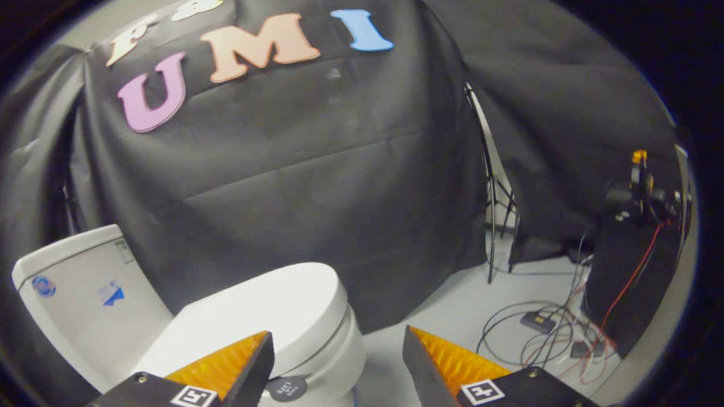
Operator: What's the depth to point x=373, y=96? Answer in a sentence.
Robot: Measured from the camera, point x=373, y=96 is 75.3 cm away.
Operator: So which is further, point x=226, y=131 or point x=379, y=318? Answer in a sentence.
Robot: Comparing how far point x=226, y=131 and point x=379, y=318 are from the camera, the farther is point x=379, y=318.
Operator: Say which is nearer to the lens: point x=508, y=237 or point x=450, y=104. Answer in a sentence.
Robot: Between point x=450, y=104 and point x=508, y=237, the nearer to the camera turns out to be point x=450, y=104.
Operator: Does the gap between the lens and point x=389, y=368 exceed 30 cm? (yes/no)
Robot: Yes
